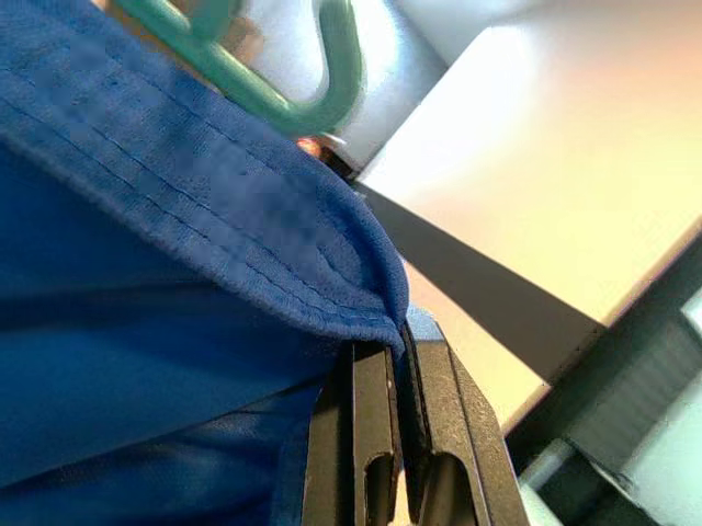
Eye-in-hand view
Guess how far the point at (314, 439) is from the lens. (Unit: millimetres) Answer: 69 millimetres
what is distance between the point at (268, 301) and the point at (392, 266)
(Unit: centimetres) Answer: 2.6 centimetres
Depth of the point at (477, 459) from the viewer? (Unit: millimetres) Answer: 64 millimetres
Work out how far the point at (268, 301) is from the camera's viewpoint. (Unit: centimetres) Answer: 7.8 centimetres
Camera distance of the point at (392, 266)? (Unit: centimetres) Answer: 8.9 centimetres
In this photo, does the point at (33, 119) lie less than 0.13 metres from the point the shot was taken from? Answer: Yes
